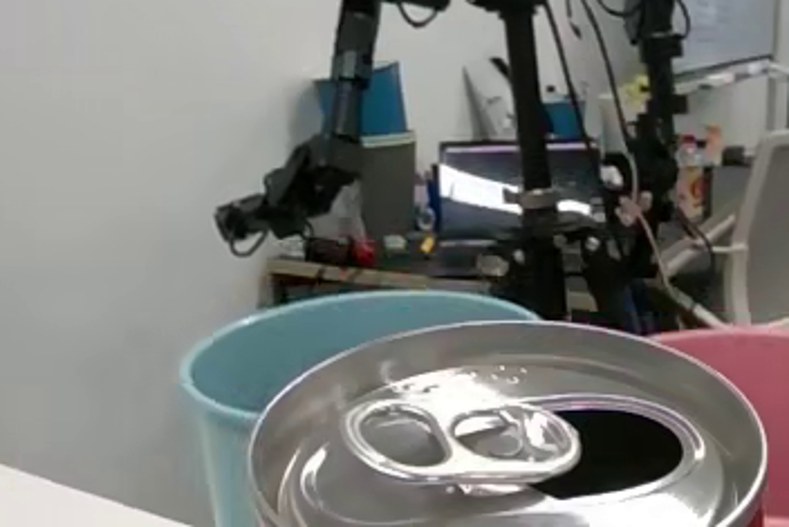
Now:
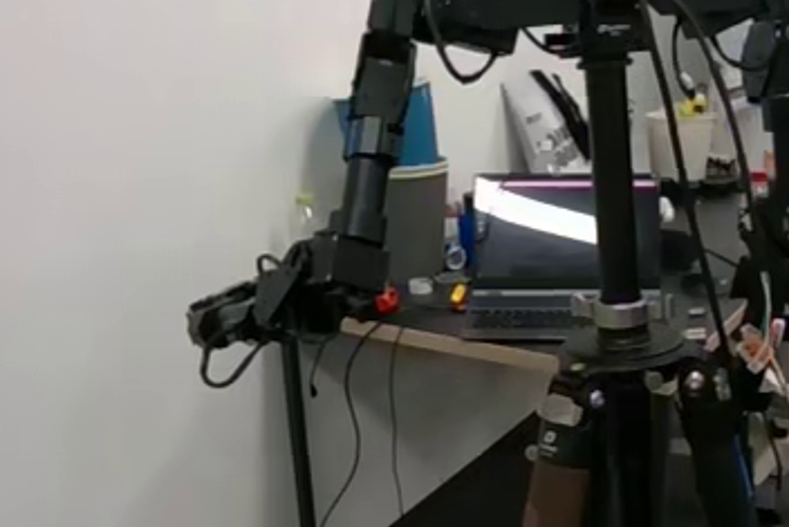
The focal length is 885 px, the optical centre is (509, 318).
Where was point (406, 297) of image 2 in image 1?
[383, 250]
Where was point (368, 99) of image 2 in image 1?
[347, 40]
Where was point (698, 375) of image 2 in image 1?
[594, 240]
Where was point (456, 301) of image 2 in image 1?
[426, 251]
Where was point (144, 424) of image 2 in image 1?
[159, 359]
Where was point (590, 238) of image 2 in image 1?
hidden
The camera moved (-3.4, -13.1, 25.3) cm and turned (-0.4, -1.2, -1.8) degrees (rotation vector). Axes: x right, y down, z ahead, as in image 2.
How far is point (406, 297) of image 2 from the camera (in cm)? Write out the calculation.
Match in image 1: (383, 250)
Lens distortion: small
With the camera's turn undone = (383, 250) rotated by (0.4, 1.2, 1.8) degrees = (404, 240)
Disparity in y = 240 − 297 = -57 px
Pixels from centre = 240 − 318 = -78 px
Depth = (focal length × move down − pixels from centre × move ahead) / disparity = (885 × (-13.1) − (-78) × 25.3) / (-57) = (-11593.5 − (-1973.4)) / (-57) = -9620.1 / (-57) = 168.8 cm
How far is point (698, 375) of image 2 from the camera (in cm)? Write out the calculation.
Match in image 1: (594, 240)
Lens distortion: small
With the camera's turn undone = (594, 240) rotated by (0.4, 1.2, 1.8) degrees = (615, 237)
Disparity in y = 237 − 375 = -138 px
Pixels from centre = 237 − 318 = -81 px
Depth = (focal length × move down − pixels from centre × move ahead) / disparity = (885 × (-13.1) − (-81) × 25.3) / (-138) = (-11593.5 − (-2049.3)) / (-138) = -9544.2 / (-138) = 69.2 cm
